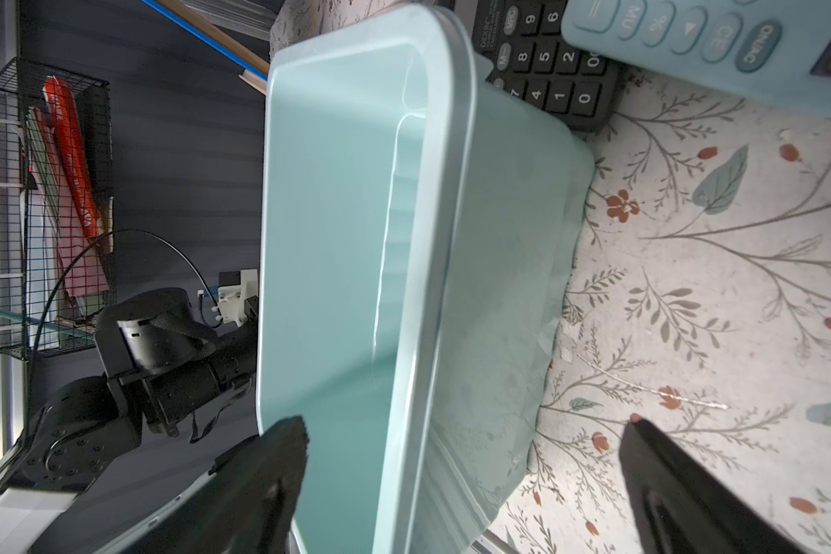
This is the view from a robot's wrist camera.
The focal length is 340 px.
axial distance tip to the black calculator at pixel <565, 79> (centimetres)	17
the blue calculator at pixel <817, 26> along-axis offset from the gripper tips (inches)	3
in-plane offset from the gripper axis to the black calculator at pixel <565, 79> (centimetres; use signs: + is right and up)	+6, +8
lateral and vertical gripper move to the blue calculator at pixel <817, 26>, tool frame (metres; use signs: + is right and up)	+0.13, +0.10
